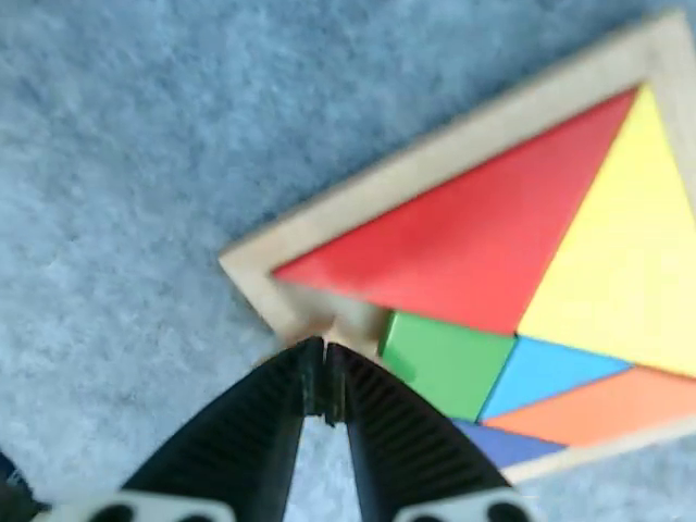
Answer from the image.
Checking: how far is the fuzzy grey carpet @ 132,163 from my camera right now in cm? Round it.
Roughly 13 centimetres
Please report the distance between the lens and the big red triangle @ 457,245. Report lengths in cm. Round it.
Roughly 12 centimetres
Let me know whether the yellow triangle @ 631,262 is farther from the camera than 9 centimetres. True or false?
True
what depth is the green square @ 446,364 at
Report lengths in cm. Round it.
Roughly 14 centimetres
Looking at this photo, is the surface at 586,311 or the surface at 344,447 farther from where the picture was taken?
The surface at 344,447
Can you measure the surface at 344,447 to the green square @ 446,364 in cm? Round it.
Roughly 6 centimetres
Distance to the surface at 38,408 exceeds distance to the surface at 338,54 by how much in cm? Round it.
Roughly 7 centimetres
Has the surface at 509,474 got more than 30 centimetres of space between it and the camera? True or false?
False
